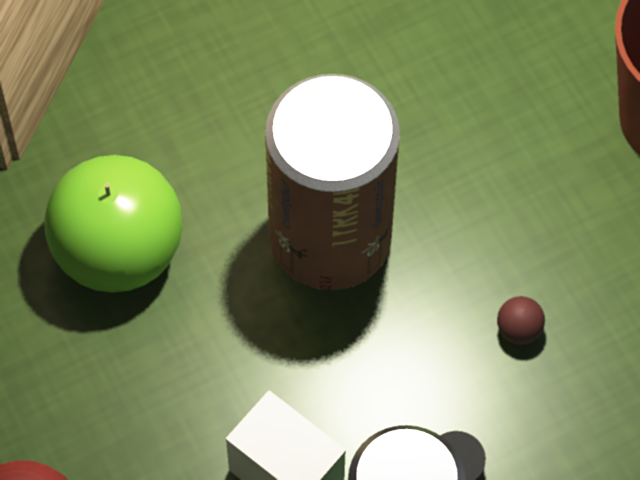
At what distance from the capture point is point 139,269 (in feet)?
3.723

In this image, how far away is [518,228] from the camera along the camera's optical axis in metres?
1.193

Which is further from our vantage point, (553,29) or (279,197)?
(553,29)

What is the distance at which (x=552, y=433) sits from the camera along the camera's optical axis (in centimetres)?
114.1

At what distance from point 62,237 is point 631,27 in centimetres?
32.2

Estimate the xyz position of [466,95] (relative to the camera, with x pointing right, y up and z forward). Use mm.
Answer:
(82, 81, 1230)

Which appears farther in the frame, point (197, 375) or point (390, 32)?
point (390, 32)

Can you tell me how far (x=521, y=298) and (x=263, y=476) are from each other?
168 mm

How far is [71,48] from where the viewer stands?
4.032 ft

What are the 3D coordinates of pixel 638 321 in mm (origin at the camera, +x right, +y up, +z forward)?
(169, -43, 1169)

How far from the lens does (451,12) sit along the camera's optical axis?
1.254 meters

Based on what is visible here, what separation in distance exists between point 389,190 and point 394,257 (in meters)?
0.087

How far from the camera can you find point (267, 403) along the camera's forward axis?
3.607 feet

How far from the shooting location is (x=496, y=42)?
1.245 m

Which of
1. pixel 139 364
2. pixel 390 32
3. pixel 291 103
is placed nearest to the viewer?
pixel 291 103

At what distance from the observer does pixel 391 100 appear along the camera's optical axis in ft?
4.030

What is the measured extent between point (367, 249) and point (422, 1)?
0.186 meters

